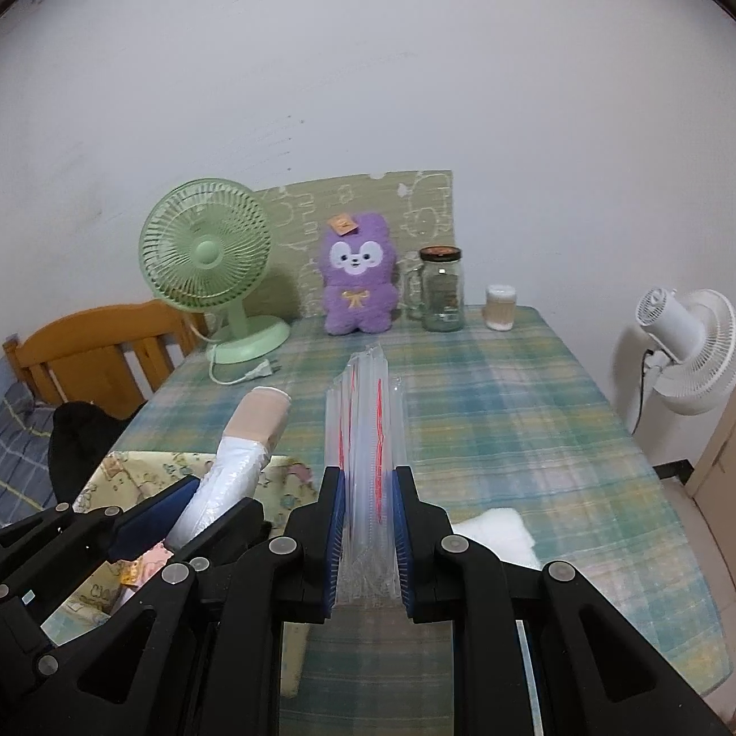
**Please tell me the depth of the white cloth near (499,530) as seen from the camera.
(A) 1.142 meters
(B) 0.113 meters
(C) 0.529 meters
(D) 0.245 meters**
(D) 0.245 meters

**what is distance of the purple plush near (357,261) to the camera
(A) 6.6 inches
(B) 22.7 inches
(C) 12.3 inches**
(B) 22.7 inches

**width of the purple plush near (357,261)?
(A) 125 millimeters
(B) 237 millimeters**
(A) 125 millimeters

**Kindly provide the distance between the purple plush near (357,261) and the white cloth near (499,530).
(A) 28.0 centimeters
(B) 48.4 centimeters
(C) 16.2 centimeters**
(B) 48.4 centimeters

